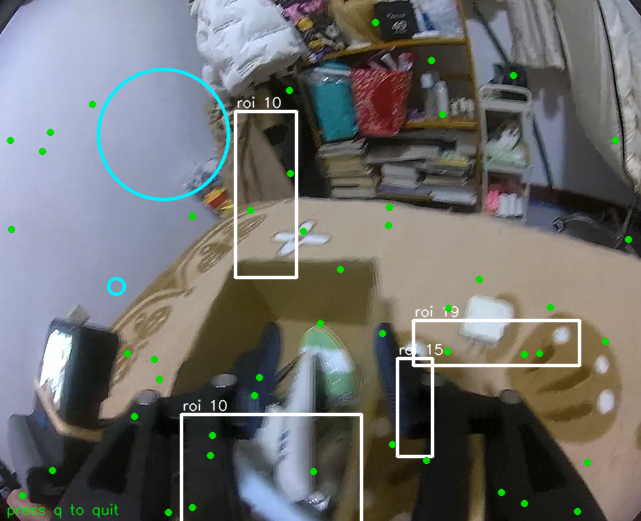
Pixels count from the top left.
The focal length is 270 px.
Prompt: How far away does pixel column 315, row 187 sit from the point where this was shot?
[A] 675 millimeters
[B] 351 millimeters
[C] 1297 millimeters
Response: [C]

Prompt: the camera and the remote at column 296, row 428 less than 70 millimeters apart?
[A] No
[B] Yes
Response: [A]

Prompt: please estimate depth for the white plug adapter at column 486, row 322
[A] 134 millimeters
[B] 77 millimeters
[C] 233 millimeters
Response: [C]

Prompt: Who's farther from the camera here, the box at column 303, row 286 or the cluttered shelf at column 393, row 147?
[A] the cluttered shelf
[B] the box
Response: [A]

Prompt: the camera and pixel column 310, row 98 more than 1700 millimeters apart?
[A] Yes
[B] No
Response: [B]

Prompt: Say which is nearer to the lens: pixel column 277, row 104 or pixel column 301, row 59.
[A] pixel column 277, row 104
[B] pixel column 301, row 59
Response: [B]

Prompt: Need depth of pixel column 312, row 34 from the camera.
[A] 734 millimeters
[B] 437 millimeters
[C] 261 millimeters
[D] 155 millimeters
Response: [A]

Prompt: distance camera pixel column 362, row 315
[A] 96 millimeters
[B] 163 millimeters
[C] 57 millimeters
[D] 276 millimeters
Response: [D]

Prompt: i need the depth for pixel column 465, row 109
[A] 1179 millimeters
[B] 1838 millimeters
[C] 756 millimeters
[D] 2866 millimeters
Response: [C]

